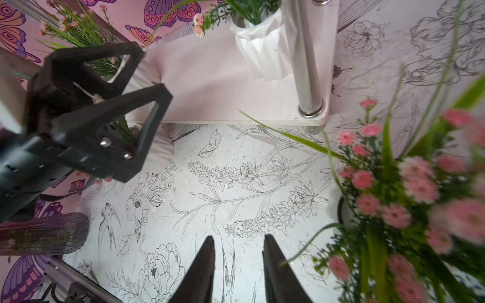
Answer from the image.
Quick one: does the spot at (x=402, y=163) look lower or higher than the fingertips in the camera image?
Higher
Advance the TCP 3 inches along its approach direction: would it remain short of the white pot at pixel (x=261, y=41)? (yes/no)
Yes
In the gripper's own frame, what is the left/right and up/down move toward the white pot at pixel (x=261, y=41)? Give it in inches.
1 to the right and 4 up
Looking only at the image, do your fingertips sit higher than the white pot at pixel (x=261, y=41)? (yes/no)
No
